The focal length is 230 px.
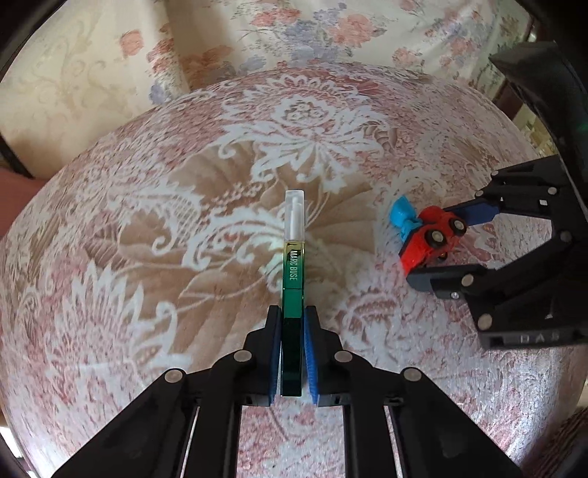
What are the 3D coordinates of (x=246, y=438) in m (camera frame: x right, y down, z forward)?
(-0.026, 0.107, 0.098)

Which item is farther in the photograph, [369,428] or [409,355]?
[409,355]

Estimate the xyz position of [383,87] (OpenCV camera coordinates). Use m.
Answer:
(0.133, -0.237, 0.237)

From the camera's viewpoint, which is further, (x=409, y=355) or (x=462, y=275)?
(x=409, y=355)

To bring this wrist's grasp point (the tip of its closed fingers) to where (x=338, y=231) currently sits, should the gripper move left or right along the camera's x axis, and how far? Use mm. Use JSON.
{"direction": "right", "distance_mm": 32}

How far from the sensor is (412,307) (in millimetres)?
129

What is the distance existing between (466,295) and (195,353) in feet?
0.491

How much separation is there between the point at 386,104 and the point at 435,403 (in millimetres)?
291

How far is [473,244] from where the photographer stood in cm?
14.4

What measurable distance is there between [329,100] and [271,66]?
32.7 centimetres

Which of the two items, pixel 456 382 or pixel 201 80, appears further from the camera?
pixel 201 80

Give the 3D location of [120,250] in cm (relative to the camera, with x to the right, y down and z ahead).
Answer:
(-12.9, -0.3, 13.6)

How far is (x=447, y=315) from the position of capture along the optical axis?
0.412 feet

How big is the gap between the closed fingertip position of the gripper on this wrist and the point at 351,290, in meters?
0.040

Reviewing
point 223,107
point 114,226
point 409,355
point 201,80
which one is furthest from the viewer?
point 201,80

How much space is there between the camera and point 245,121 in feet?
0.619

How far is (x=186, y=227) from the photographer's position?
0.145 meters

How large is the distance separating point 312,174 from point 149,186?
0.136 metres

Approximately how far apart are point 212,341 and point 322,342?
68mm

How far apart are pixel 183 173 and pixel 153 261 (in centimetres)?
7.7

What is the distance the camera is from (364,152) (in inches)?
6.93

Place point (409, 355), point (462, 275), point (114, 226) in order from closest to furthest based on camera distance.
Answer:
point (462, 275) < point (409, 355) < point (114, 226)

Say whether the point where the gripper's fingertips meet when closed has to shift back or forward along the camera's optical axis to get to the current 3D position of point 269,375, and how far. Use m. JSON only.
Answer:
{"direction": "back", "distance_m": 0.059}

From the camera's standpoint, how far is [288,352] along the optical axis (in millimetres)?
108

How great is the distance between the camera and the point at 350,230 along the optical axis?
0.148 metres

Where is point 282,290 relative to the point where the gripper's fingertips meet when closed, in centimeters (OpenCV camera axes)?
(-0.5, -1.4, 0.2)

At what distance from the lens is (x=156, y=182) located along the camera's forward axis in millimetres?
159
